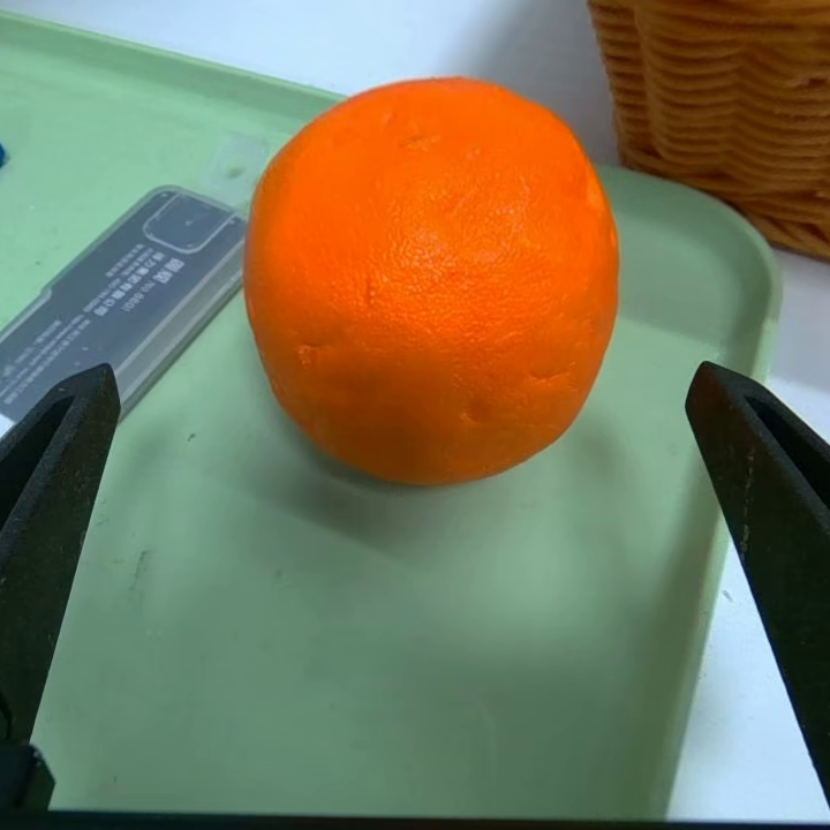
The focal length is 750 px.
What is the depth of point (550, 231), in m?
0.120
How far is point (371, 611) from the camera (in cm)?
15.6
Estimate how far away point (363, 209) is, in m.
0.120
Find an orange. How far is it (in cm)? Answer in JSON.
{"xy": [429, 266], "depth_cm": 11.6}
